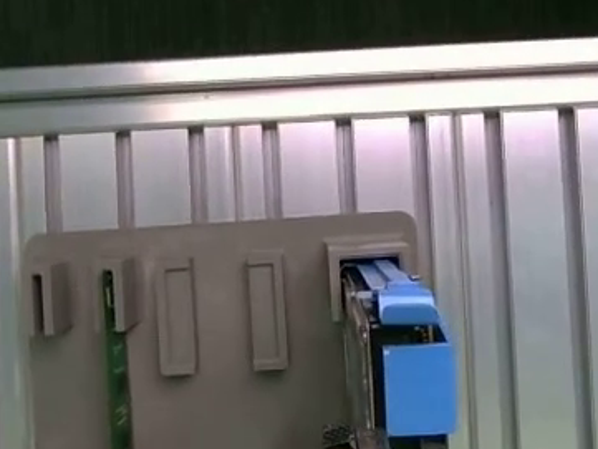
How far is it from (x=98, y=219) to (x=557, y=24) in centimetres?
99.1

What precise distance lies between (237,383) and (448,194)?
0.149 meters

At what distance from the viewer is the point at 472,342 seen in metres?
0.353

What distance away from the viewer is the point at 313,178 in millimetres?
350

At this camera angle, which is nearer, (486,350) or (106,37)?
(486,350)

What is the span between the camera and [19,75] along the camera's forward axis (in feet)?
1.151

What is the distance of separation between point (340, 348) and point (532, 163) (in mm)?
141

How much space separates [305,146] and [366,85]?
4.7cm

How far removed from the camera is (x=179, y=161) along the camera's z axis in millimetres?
352

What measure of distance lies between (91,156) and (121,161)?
0.016m

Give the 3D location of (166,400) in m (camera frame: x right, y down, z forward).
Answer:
(-0.069, 0.091, 0.353)

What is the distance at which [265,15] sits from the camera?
1.116 meters

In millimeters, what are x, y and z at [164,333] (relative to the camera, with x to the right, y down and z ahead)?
(-68, 55, 339)

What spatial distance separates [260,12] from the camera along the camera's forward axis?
1.116 meters

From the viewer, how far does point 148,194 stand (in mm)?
353

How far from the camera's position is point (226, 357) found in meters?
0.349

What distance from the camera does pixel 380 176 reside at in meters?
0.349

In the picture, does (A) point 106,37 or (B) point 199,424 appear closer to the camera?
(B) point 199,424

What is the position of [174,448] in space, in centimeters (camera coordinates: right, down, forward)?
(-6.5, 11.6, 35.5)

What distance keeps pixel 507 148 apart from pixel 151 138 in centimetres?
19.1
